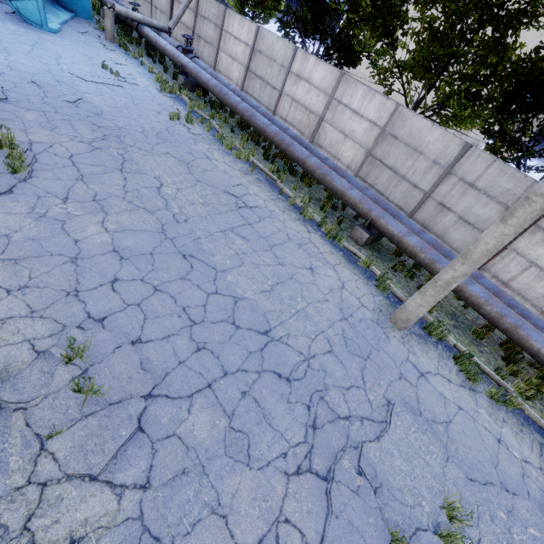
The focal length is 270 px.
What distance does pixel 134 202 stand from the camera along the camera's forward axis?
20.8 feet

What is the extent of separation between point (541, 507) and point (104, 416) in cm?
722

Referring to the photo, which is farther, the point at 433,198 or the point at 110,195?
the point at 433,198

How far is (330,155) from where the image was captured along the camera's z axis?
12.3m

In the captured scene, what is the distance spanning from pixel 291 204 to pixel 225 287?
4.77 meters

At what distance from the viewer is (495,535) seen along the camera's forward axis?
4078 mm

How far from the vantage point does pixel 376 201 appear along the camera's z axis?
930 cm

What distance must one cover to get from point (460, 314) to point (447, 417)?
4157mm

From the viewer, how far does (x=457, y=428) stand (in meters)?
5.24

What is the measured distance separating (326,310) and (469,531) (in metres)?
4.03

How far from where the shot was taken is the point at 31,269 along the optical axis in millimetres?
4281

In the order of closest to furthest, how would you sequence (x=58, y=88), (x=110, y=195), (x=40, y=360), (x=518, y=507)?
(x=40, y=360) → (x=518, y=507) → (x=110, y=195) → (x=58, y=88)

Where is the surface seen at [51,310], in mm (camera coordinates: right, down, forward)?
(-3212, 563, 3961)

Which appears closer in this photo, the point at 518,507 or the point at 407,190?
the point at 518,507

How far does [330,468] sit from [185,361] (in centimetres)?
260

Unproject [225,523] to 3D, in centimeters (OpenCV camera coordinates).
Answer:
(-52, 283, 306)

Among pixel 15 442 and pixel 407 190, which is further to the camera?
pixel 407 190

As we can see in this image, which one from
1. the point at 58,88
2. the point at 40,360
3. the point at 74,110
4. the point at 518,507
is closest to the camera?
the point at 40,360

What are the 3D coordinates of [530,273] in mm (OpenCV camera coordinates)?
(8081, 40, 8492)

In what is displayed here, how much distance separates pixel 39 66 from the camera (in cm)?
955

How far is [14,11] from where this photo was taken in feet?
38.7

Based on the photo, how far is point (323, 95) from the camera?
11.9 metres

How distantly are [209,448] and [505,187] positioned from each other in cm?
1049
